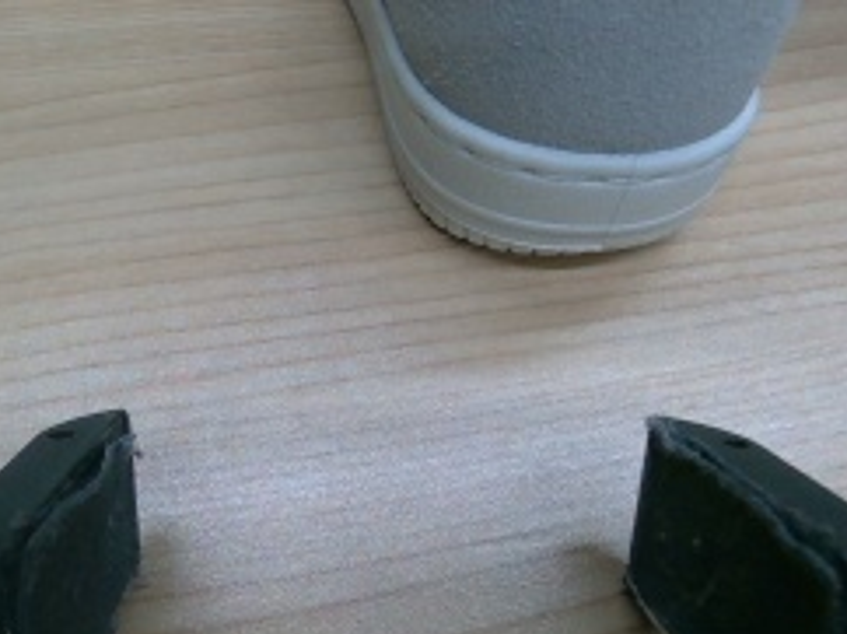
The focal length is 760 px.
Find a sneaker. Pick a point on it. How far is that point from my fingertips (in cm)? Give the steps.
Where the fingertips would meet: pixel (380, 471), depth ≈ 11.4 cm
Sneaker: pixel (568, 106), depth ≈ 10.8 cm
Forward = object depth − fingertip depth = 10.8 − 11.4 = -0.6 cm
Right of the fingertips ≈ 2.6 cm
Down from the fingertips ≈ -5.2 cm
Total distance = √(forward² + right² + down²) = √((-0.6)² + 2.6² + (-5.2)²) = 5.8 cm
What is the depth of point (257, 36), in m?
0.164
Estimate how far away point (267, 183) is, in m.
0.142
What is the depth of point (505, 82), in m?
0.108
